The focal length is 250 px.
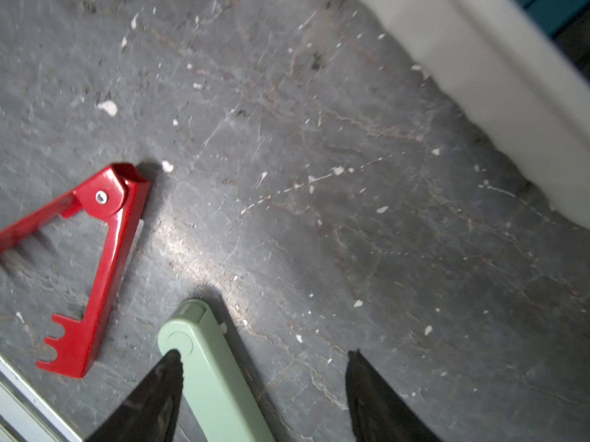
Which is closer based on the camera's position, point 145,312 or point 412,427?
point 412,427

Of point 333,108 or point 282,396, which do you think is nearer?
point 333,108

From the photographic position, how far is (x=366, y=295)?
0.575 ft

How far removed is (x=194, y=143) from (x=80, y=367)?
0.542ft

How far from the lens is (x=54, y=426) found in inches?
7.12

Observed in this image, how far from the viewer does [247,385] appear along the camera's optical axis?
17.8 cm

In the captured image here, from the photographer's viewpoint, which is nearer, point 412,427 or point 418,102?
point 412,427

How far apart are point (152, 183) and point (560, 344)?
291 millimetres

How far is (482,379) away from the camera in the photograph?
188mm

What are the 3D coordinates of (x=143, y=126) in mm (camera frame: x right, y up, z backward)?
(-99, 57, -152)

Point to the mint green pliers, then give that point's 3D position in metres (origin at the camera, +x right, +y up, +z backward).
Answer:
[211, 375], at (-0.053, -0.091, -0.151)

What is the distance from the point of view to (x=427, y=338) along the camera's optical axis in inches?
7.16

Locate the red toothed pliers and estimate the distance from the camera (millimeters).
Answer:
(101, 281), 146 millimeters

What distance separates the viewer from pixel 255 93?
15.3 centimetres

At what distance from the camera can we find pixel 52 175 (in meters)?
0.153

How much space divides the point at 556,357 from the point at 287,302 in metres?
0.183

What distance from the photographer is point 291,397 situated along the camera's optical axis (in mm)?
185

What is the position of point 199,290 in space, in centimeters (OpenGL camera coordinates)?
(-6.9, -4.6, -17.0)

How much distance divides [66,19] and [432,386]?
1.096 ft
